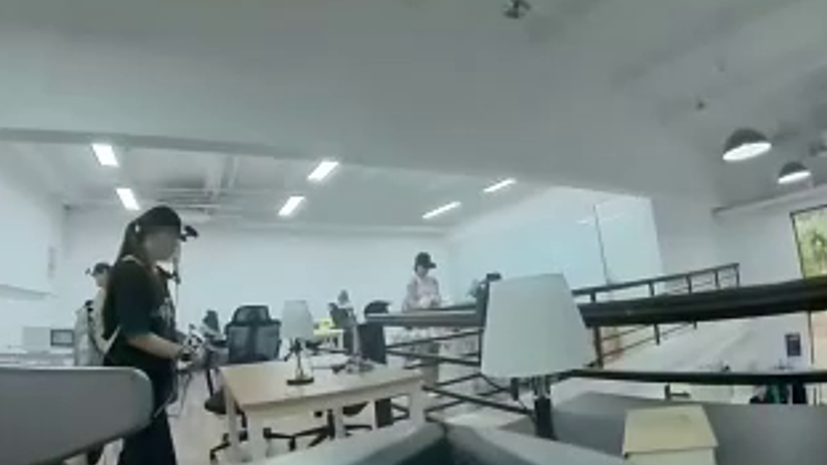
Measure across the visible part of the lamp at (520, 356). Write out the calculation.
True size ≈ 18.6 cm
Edge pixels: (482, 356), (589, 356)
Size in the image = 589 - 482 = 107 px
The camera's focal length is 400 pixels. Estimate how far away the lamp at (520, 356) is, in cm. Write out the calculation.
Distance = focal length · true size / size in the image = 400 · 18.6 / 107 = 69.5 cm
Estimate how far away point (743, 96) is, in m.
4.584
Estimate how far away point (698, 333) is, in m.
5.017
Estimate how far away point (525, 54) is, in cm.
389.3
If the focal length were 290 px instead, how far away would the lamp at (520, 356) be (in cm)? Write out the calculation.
Distance = focal length · true size / size in the image = 290 · 18.6 / 107 = 50.4 cm
